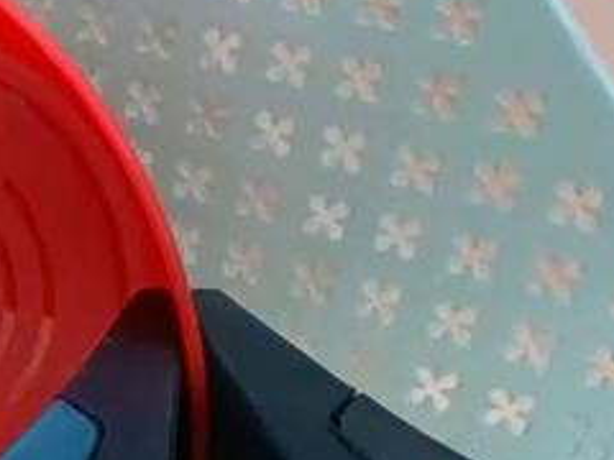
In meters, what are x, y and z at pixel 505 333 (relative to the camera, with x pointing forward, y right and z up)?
(0.138, 0.029, -0.016)

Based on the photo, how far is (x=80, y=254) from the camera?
0.127 metres

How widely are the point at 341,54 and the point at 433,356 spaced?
0.050 meters

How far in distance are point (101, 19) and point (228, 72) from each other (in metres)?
0.024

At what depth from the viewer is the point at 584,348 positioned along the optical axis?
136 millimetres

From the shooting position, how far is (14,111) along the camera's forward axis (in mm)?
123

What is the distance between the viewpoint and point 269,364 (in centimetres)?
8.4

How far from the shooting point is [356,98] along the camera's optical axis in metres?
0.133

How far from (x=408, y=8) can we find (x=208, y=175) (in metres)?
0.041

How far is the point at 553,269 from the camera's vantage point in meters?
0.134

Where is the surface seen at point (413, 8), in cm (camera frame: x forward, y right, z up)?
(12.9, 1.5, 3.3)

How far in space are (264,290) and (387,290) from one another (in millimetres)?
20

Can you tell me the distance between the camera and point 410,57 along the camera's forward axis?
0.130 meters

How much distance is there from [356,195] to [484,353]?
31 mm

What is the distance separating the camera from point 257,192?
14.0cm

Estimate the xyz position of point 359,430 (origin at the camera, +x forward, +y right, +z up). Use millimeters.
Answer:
(73, 4, -17)

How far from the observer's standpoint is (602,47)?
25.4cm

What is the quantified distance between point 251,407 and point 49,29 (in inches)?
3.55
